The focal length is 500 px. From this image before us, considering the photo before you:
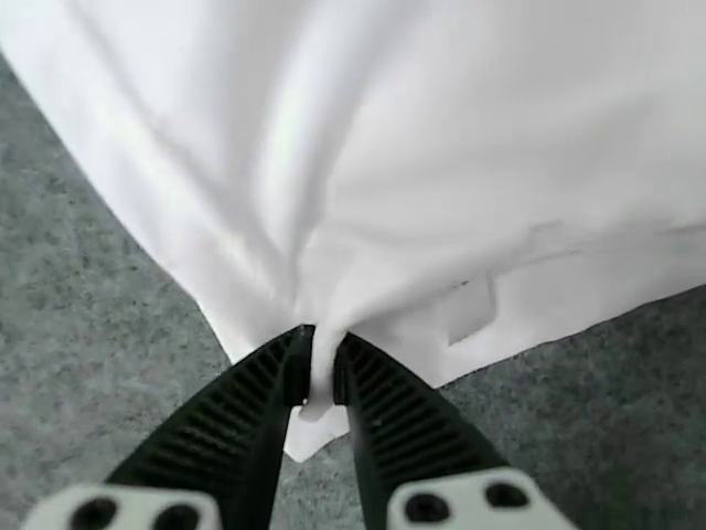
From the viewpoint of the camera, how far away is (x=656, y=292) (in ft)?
0.436

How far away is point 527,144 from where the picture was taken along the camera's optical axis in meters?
0.121

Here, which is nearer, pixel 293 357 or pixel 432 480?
pixel 432 480

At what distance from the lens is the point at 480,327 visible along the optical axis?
0.441 ft

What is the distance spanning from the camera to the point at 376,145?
12.2 centimetres

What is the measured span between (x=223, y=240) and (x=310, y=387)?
0.143ft

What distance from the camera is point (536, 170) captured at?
0.401 ft

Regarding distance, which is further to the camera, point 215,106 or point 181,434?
point 215,106

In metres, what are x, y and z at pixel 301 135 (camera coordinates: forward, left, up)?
(0.124, 0.009, 0.030)

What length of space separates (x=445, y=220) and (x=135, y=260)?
0.083m

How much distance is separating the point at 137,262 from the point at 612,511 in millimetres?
157

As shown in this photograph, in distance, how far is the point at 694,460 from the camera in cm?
14.7

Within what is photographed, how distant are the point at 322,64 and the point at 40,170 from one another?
0.254ft

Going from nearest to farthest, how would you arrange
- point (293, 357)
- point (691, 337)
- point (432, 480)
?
point (432, 480)
point (293, 357)
point (691, 337)

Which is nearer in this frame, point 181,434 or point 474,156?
point 181,434

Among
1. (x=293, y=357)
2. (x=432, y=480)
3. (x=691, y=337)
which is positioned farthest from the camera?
(x=691, y=337)

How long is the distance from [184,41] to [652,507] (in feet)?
0.607

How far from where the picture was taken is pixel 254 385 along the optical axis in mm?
104

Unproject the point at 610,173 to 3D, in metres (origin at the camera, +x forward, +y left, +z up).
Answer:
(0.122, -0.065, 0.021)

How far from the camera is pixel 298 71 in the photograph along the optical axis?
0.120 metres

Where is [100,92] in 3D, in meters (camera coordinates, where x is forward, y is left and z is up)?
(0.124, 0.059, 0.041)

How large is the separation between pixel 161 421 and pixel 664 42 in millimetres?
164

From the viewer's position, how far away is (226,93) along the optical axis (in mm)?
122
